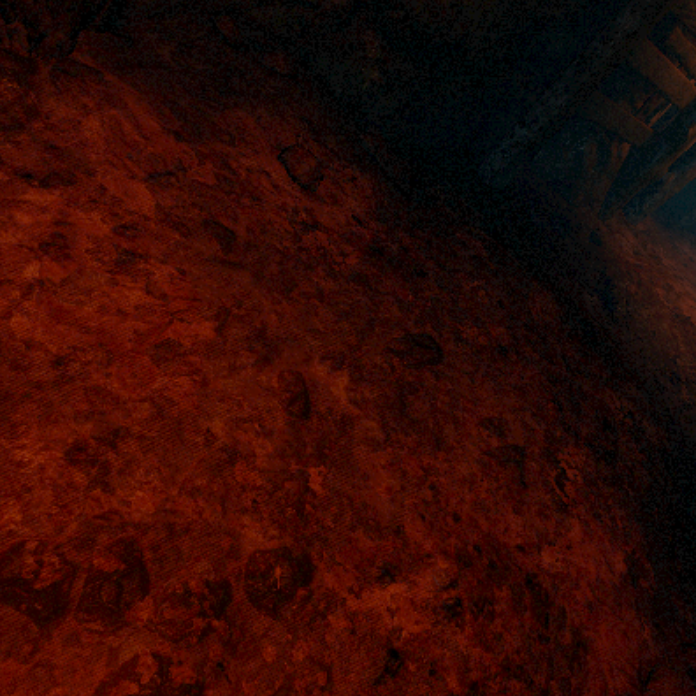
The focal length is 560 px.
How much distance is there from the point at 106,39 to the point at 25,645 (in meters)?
2.58

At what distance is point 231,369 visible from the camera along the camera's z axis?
2138 mm

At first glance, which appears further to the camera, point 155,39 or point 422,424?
point 155,39

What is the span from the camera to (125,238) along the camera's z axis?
7.20 feet

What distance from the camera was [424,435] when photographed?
2.49m

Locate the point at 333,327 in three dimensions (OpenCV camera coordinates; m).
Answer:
(-0.05, -0.09, 2.59)

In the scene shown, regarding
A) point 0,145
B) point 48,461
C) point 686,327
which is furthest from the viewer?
point 686,327

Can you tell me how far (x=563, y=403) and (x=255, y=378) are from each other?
1813 millimetres

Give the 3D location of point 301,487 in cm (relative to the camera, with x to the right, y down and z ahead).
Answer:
(-16, 51, 205)

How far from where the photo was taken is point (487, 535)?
226cm

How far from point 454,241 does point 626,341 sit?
221 cm

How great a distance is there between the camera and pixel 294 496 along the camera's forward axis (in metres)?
1.98

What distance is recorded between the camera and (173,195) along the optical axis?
2501mm

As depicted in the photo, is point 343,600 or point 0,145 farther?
point 0,145

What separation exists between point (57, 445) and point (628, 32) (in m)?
4.56

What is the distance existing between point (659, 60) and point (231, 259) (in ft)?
15.1

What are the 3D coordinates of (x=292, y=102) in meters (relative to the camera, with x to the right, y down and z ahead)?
(-0.30, -1.43, 3.42)

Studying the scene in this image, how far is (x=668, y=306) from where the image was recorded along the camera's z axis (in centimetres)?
621

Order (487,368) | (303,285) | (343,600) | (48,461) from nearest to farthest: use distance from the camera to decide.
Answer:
(48,461)
(343,600)
(303,285)
(487,368)

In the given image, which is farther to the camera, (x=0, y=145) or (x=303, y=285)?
(x=303, y=285)

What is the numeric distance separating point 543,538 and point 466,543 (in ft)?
1.36

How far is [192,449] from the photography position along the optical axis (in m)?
1.89

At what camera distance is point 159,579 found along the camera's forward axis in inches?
62.1
